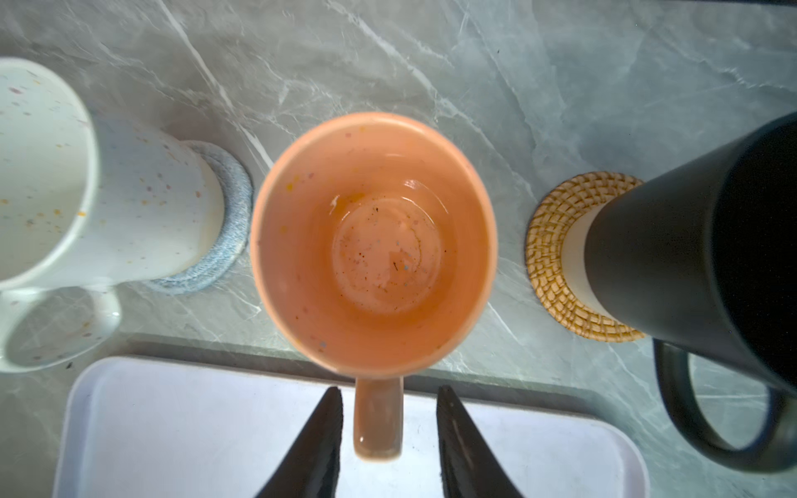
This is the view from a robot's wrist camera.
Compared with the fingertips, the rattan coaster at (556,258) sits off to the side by 116 mm to the right.
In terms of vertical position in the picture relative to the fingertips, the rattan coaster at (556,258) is further up.
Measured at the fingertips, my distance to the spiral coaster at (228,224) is 172 mm.
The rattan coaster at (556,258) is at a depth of 190 mm.
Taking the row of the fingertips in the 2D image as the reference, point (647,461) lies below it.
